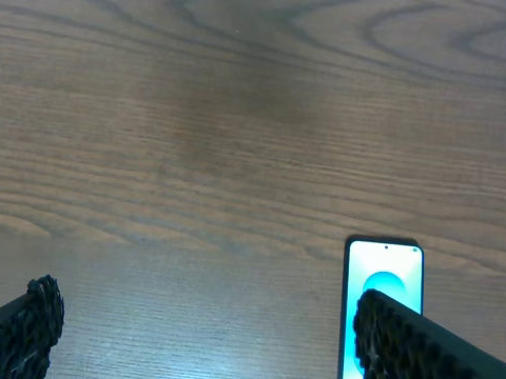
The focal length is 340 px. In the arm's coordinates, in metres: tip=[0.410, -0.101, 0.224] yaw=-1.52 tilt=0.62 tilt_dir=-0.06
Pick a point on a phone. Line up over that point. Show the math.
Phone: pixel (400, 267)
Where the gripper would land: (187, 265)
Offset right in the image: about 0.202 m
Offset up in the image: about -0.001 m
Image right, in the arm's axes = (cos(yaw), sin(yaw)) = (cos(-1.52), sin(-1.52)) = (0.051, -0.999)
Image up, in the arm's axes = (-sin(yaw), cos(yaw)) = (0.999, 0.051)
Move = offset right * image right + offset up * image up = 0.202 * (0.051, -0.999) + (-0.001) * (0.999, 0.051) = (0.009, -0.202) m
Target = tip + move = (0.410, -0.101) + (0.009, -0.202) = (0.419, -0.303) m
Distance to move = sqrt(0.009^2 + (-0.202)^2) = 0.202 m
Lined up before moving (within 0.02 m)? 0.202 >= 0.02, so no
